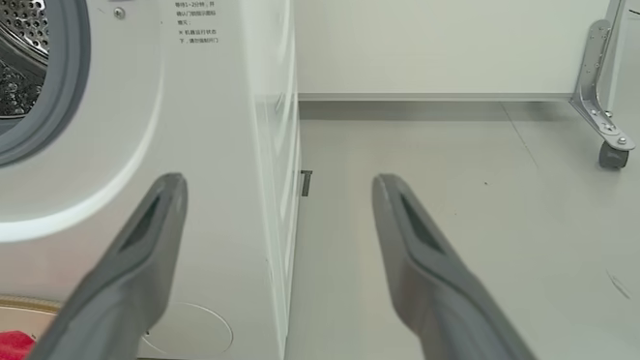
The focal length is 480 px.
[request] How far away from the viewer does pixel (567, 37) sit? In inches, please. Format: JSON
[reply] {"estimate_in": 37.9}
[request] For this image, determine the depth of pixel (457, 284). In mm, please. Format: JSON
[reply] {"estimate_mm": 86}
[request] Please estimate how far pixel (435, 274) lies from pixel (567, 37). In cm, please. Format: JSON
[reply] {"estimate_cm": 102.6}
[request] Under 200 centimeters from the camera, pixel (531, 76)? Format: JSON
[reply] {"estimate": true}
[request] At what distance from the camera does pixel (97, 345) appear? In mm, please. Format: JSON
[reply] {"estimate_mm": 65}
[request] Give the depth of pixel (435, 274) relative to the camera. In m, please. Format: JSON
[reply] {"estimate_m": 0.088}
